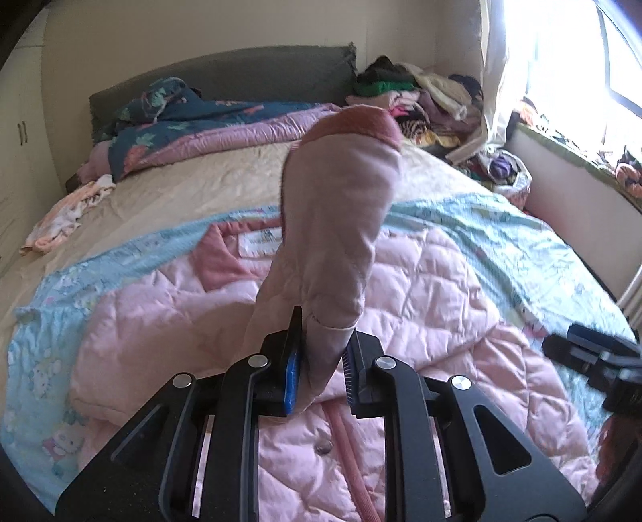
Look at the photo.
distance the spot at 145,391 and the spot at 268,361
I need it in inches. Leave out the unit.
7.2
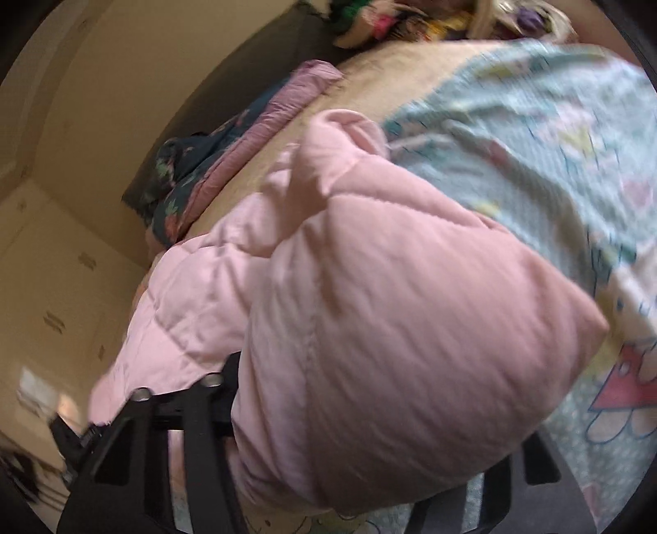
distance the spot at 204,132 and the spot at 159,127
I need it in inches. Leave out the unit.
21.1
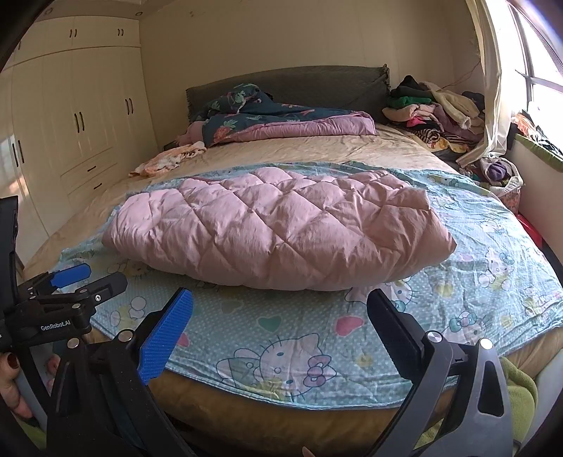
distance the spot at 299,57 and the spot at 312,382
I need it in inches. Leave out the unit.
98.9
